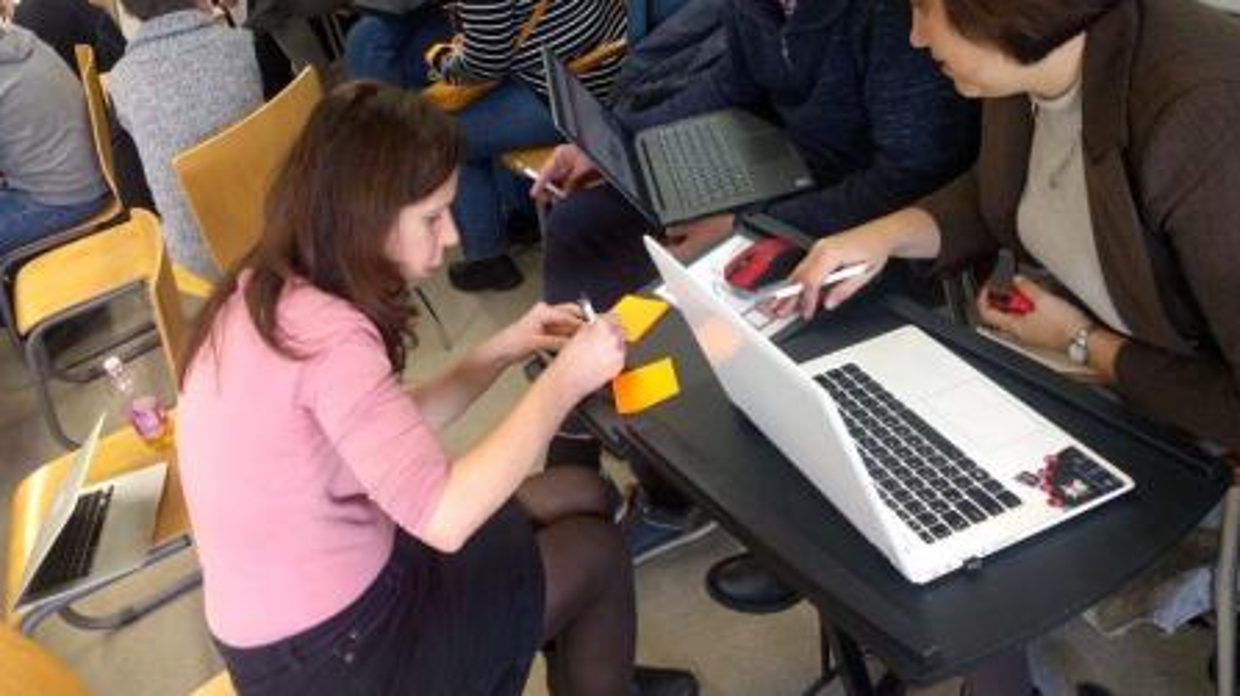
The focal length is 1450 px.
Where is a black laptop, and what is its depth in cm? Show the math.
Pixel: (678, 153)
Edges: (553, 120), (808, 187)
Size in the image = sqrt((808 - 553)**2 + (187 - 120)**2) = 264 px
True size ~ 40.4 cm
Depth = focal length * true size / size in the image = 1450 * 40.4 / 264 = 221.9 cm
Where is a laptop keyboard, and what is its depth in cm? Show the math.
Pixel: (914, 461)
Edges: (825, 372), (980, 522)
Size in the image = sqrt((980 - 825)**2 + (522 - 372)**2) = 216 px
True size ~ 20.2 cm
Depth = focal length * true size / size in the image = 1450 * 20.2 / 216 = 135.6 cm
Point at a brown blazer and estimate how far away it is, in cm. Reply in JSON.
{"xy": [1205, 223], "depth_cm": 137.1}
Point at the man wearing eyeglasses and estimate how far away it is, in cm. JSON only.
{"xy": [778, 76], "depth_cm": 217.1}
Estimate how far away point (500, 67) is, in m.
2.98
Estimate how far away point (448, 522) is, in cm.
152.4
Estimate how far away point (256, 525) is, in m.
1.58
